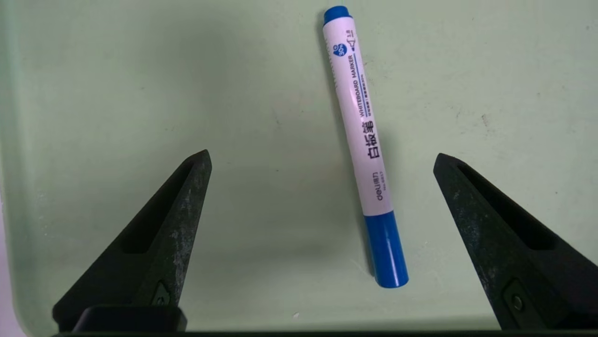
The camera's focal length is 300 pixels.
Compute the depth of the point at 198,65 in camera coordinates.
17.1 centimeters
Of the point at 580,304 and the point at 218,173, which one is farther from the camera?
the point at 218,173
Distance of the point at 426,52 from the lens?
16.2 centimeters
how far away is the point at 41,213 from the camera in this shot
18.1 centimeters
